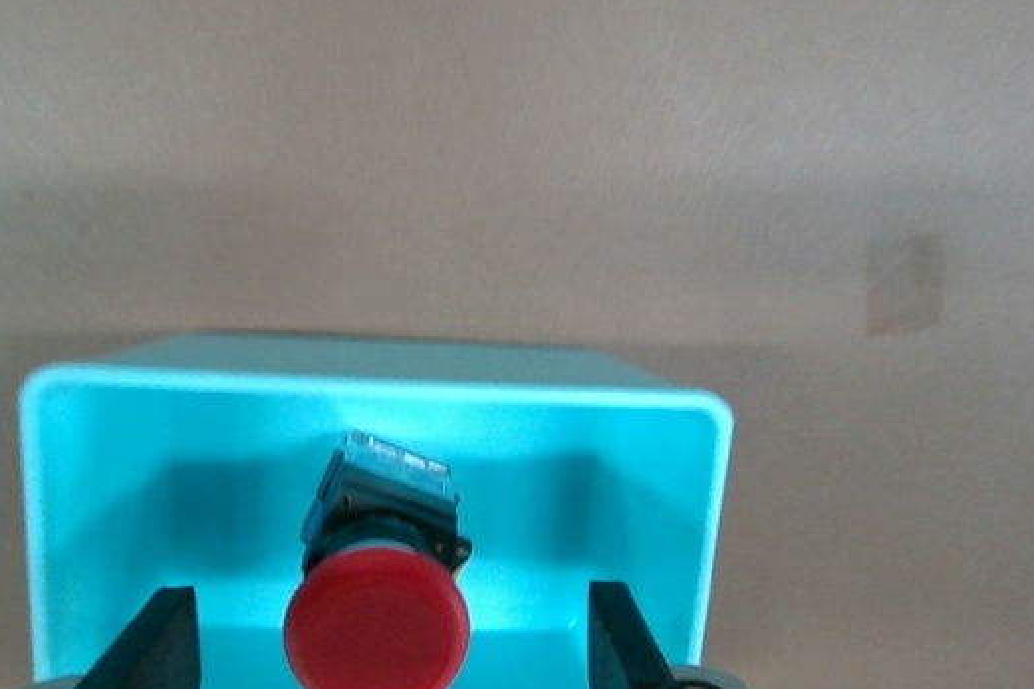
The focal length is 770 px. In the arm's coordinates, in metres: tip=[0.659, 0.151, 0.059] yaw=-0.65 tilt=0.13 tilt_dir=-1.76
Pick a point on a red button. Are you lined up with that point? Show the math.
Red button: at (376, 634)
Spot straight below the gripper: (396, 611)
Error right in the image ≈ -0.004 m
Error up in the image ≈ 0.003 m
Image right, in the arm's axes = (cos(yaw), sin(yaw)) = (cos(-0.65), sin(-0.65)) = (0.796, -0.605)
Image up, in the arm's axes = (-sin(yaw), cos(yaw)) = (0.605, 0.796)
Move = error right * image right + error up * image up = -0.004 * (0.796, -0.605) + 0.003 * (0.605, 0.796) = (-0.001, 0.005) m
New position = tip + move = (0.659, 0.151) + (-0.001, 0.005) = (0.658, 0.156) m
Length of the move = sqrt((-0.001)^2 + 0.005^2) = 0.005 m
Lined up (within 0.02 m)? 0.005 < 0.02, so yes
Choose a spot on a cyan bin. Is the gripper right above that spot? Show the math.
Cyan bin: at (380, 382)
Spot straight below the gripper: (396, 611)
Error right in the image ≈ -0.002 m
Error up in the image ≈ 0.050 m
Image right, in the arm's axes = (cos(yaw), sin(yaw)) = (cos(-0.65), sin(-0.65)) = (0.796, -0.605)
Image up, in the arm's axes = (-sin(yaw), cos(yaw)) = (0.605, 0.796)
Move = error right * image right + error up * image up = -0.002 * (0.796, -0.605) + 0.050 * (0.605, 0.796) = (0.029, 0.041) m
New position = tip + move = (0.659, 0.151) + (0.029, 0.041) = (0.688, 0.192) m
Length of the move = sqrt(0.029^2 + 0.041^2) = 0.050 m
Lined up (within 0.02 m)? 0.050 >= 0.02, so no
